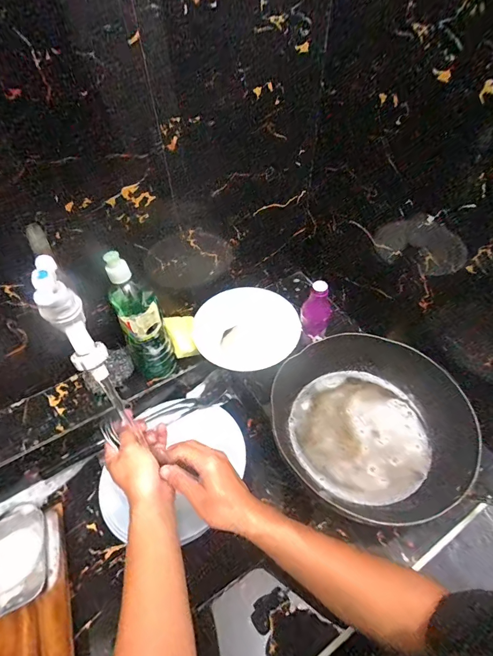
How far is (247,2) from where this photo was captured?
0.42 metres

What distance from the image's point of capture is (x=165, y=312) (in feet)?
2.24

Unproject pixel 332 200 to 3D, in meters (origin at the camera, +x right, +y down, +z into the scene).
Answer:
(0.158, -0.234, 0.627)

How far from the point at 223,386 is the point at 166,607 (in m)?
0.39

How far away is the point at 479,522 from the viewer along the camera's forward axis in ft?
2.14

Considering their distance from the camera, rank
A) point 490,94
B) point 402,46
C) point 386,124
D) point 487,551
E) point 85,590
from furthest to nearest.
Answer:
1. point 487,551
2. point 85,590
3. point 386,124
4. point 402,46
5. point 490,94

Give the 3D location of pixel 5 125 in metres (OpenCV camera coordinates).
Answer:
(-0.269, -0.226, 0.380)

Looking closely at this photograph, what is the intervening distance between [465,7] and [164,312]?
0.59m

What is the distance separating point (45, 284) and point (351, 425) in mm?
490

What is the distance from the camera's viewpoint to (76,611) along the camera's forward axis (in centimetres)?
51.4

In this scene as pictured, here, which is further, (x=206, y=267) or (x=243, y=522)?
(x=206, y=267)

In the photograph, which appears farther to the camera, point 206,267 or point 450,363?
point 206,267

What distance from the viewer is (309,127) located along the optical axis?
1.881ft

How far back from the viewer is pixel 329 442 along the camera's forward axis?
1.816 ft

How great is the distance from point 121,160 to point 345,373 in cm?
50.4

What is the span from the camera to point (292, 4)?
44.6 centimetres

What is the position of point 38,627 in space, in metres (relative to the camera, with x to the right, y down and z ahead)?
(-0.300, 0.433, 0.491)

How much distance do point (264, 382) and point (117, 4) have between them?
21.64 inches

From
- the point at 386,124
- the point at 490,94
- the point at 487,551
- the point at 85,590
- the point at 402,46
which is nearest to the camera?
the point at 490,94

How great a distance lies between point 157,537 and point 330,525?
0.834 ft

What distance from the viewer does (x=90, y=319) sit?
1.965 feet

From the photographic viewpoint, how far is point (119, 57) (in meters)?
0.39

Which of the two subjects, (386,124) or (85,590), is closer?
(386,124)
